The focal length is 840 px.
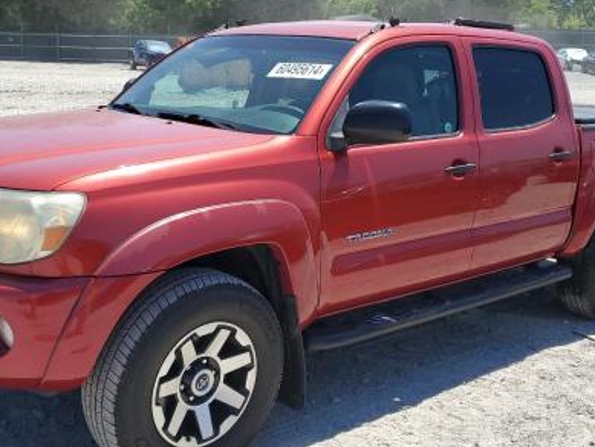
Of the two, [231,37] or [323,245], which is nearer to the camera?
[323,245]

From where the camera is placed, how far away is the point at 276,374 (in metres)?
3.59

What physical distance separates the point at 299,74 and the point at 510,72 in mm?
1512

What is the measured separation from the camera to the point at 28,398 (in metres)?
4.02

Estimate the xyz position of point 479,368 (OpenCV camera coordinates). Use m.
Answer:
(1.04, 0.83, 4.85)

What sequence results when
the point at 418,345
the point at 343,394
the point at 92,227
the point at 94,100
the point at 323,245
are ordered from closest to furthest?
the point at 92,227 < the point at 323,245 < the point at 343,394 < the point at 418,345 < the point at 94,100

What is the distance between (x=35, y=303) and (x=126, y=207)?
470 millimetres

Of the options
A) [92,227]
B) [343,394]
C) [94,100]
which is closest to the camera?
[92,227]

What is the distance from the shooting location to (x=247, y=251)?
141 inches

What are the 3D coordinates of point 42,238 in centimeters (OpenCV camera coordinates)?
(-90, 5, 293)

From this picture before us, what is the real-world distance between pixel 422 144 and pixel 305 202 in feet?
2.90

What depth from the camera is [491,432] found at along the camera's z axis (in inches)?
158

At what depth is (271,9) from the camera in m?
66.8

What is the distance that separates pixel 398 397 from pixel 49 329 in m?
2.09

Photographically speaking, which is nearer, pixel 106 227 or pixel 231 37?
pixel 106 227

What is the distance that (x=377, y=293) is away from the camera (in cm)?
409

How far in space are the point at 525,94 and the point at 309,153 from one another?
190 cm

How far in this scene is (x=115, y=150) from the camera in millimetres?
3321

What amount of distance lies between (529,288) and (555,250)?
15.2 inches

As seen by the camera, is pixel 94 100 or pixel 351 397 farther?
pixel 94 100

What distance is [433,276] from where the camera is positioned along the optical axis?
4.38 metres

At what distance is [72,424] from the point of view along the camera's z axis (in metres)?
3.82

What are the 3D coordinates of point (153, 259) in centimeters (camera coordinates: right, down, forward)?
(-53, 13, 306)
